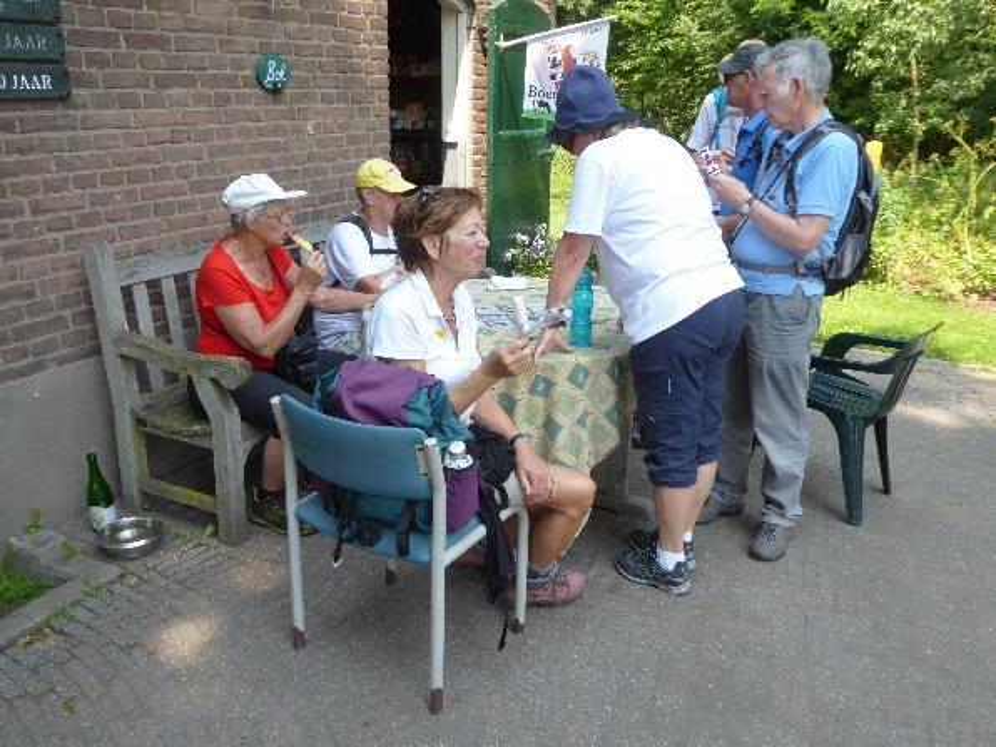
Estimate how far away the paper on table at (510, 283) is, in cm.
407.4
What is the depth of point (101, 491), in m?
3.50
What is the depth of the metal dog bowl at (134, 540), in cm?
339.3
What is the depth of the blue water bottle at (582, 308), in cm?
318.9
